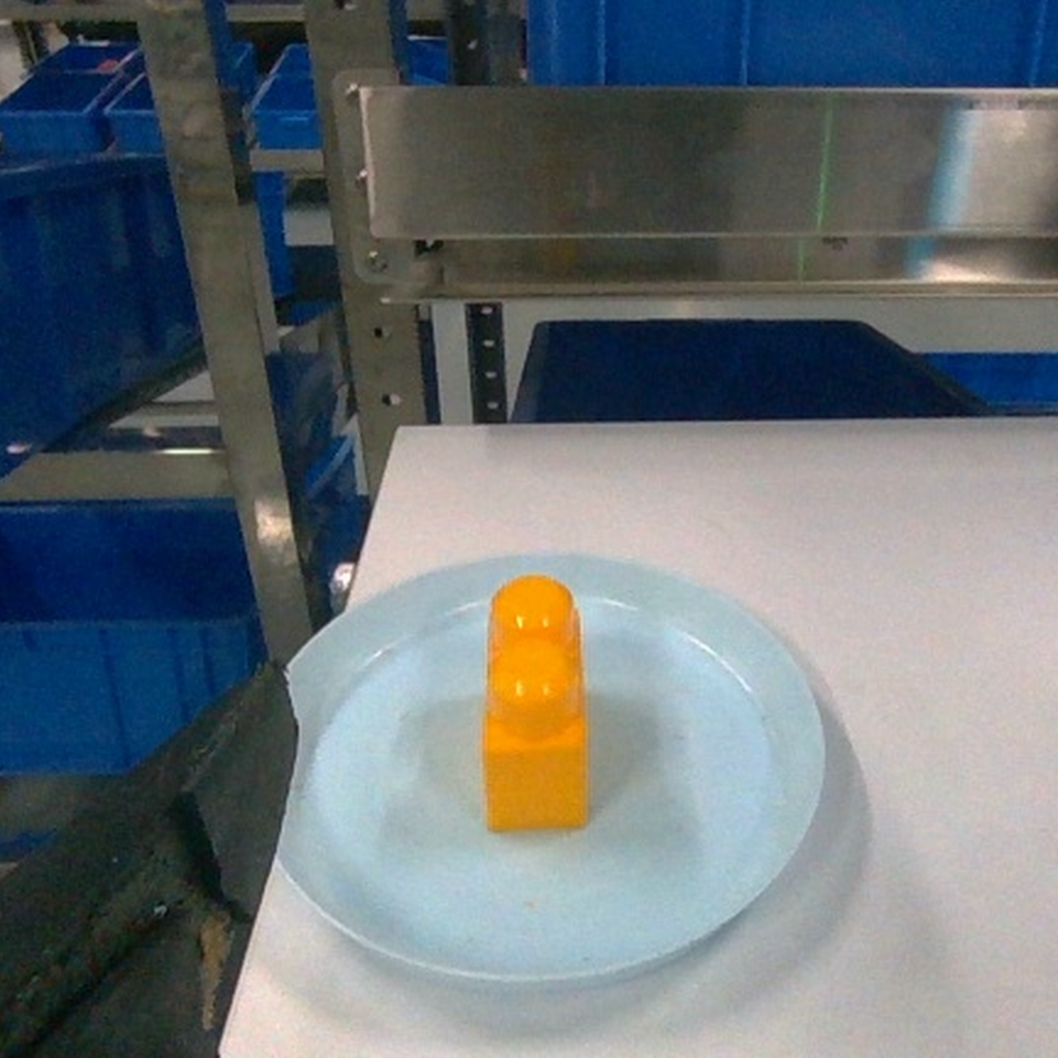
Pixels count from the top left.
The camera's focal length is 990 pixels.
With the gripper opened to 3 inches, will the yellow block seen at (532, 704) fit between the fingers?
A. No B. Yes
B.
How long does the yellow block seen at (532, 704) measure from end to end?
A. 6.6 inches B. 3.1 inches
B.
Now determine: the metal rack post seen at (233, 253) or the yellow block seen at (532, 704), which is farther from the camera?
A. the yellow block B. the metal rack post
B.
